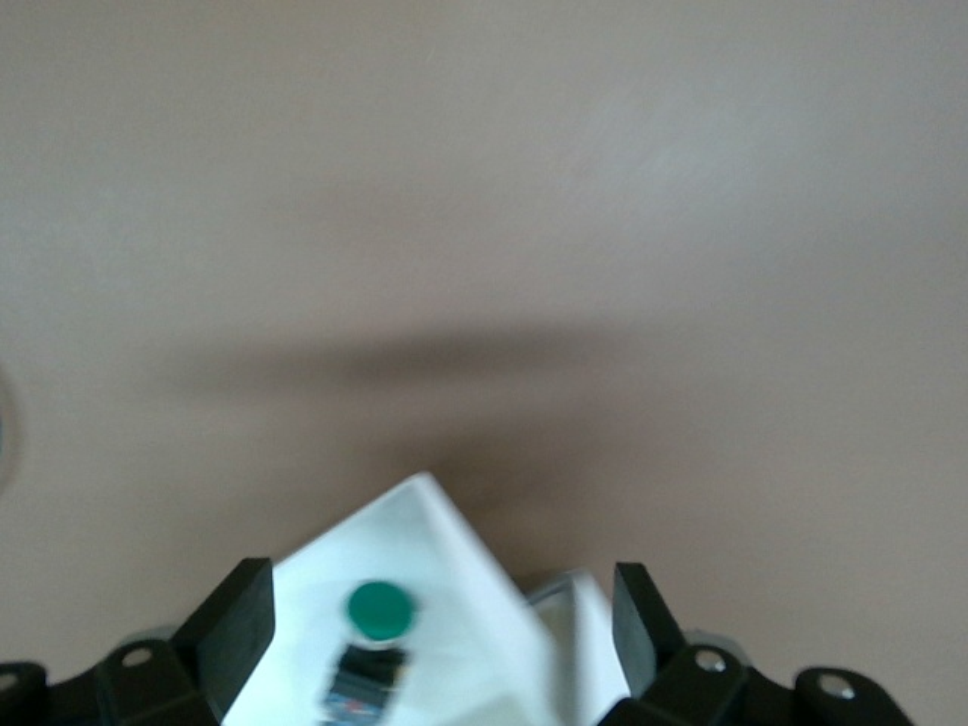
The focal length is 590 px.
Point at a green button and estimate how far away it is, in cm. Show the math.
Location: (378, 608)
Endpoints: (358, 588), (403, 633)
Span in the image = sqrt((403 - 358)^2 + (633 - 588)^2) = 64 px
True span ≈ 3.4 cm
Depth = focal length * true span / span in the image = 590 * 3.4 / 64 = 31.3 cm
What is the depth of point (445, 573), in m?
0.323
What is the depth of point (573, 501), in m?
0.382
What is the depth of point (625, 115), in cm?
33.3
